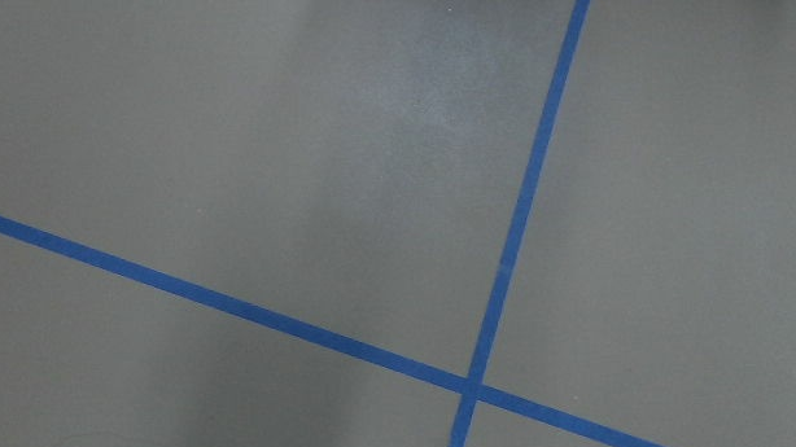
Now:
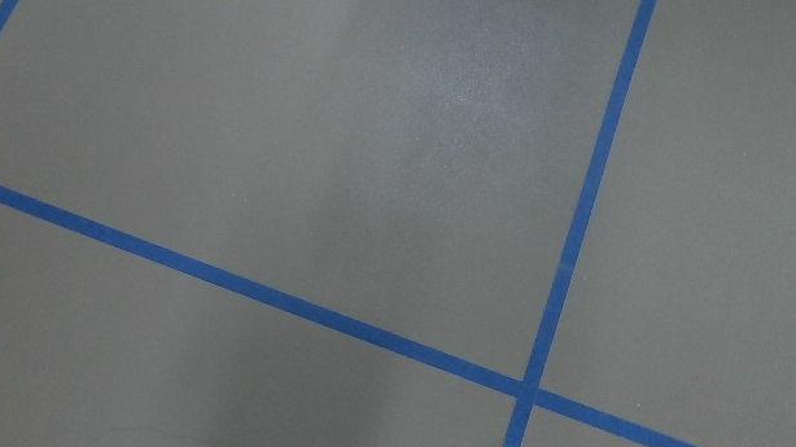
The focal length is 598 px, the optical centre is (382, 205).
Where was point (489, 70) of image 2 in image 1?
[430, 84]
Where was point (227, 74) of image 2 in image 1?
[178, 90]
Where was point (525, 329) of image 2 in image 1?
[468, 329]
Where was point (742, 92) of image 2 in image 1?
[665, 102]
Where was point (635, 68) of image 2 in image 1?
[567, 80]
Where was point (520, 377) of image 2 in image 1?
[465, 374]
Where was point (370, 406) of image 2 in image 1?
[321, 407]
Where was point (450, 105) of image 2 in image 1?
[394, 118]
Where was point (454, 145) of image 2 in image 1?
[398, 156]
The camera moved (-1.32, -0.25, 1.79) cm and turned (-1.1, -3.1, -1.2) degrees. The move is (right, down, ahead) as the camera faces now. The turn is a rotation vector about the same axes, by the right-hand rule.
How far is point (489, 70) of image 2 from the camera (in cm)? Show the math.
Match in image 1: (430, 84)
Lens distortion: small
Corrected for the turn = (430, 84) rotated by (1.1, 3.1, 1.2) degrees = (466, 73)
Shift in x = 466 - 489 = -23 px
Pixels from centre = 466 - 382 = 84 px
Depth = (focal length * move right - pixels from centre * move ahead) / shift = (598 * (-1.32) - 84 * 1.79) / (-23) = (-789.36 - 150.36) / (-23) = -939.72 / (-23) = 40.9 cm
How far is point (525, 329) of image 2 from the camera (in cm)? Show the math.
Match in image 1: (468, 329)
Lens distortion: small
Corrected for the turn = (468, 329) rotated by (1.1, 3.1, 1.2) degrees = (498, 320)
Shift in x = 498 - 525 = -27 px
Pixels from centre = 498 - 382 = 116 px
Depth = (focal length * move right - pixels from centre * move ahead) / shift = (598 * (-1.32) - 116 * 1.79) / (-27) = (-789.36 - 207.64) / (-27) = -997 / (-27) = 36.9 cm
